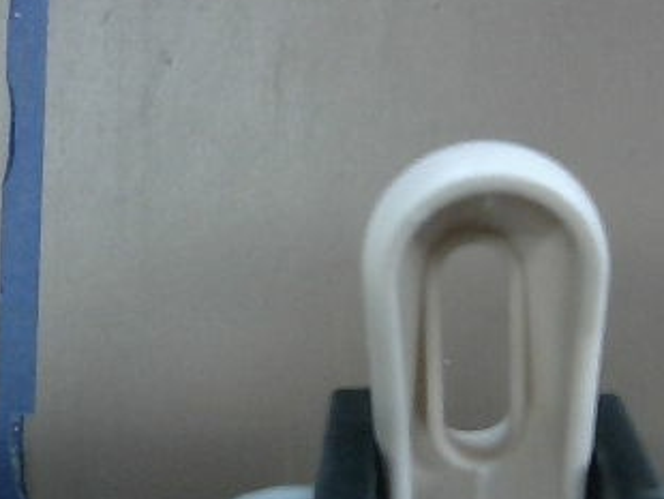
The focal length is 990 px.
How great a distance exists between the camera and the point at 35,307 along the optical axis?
0.832 feet

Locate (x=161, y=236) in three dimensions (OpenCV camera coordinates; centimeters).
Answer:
(-4.2, -0.3, 25.1)

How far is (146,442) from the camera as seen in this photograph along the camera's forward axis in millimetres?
250

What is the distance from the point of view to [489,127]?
0.24 metres

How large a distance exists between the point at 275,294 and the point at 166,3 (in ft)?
0.26

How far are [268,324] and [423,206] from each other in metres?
0.12

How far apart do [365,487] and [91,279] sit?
145 mm

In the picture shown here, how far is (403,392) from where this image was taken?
13.7 centimetres

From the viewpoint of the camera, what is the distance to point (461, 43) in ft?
0.80

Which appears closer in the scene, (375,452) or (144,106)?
(375,452)

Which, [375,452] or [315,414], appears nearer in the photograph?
[375,452]

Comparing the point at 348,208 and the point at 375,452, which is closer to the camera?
the point at 375,452

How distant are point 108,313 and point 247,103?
6.3 cm

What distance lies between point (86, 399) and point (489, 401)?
3.92 inches

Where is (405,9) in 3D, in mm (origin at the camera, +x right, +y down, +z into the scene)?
(19, -60, 246)

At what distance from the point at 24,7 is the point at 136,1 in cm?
2.8

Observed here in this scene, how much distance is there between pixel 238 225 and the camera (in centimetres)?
24.9

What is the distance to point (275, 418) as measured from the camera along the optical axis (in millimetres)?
247

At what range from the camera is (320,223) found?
247mm

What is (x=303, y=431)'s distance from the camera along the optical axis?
0.25 meters

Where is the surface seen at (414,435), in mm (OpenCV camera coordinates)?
(13, 28, 151)
